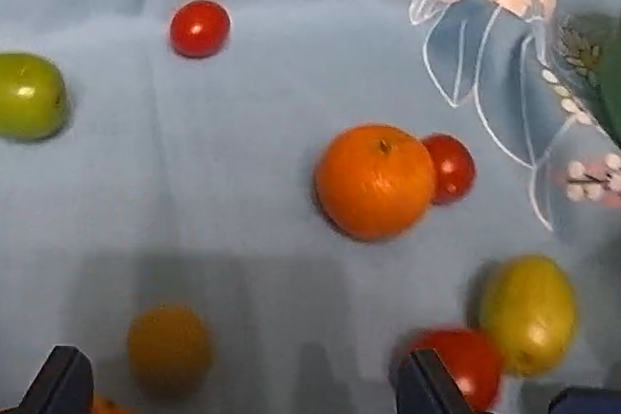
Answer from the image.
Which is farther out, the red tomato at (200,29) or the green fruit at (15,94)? The red tomato
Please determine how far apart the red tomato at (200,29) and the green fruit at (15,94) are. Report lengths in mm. Approximately 90mm
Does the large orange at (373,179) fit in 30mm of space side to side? No
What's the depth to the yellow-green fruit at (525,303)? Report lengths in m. Approximately 0.166m
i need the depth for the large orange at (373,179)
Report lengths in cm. Approximately 18.9cm
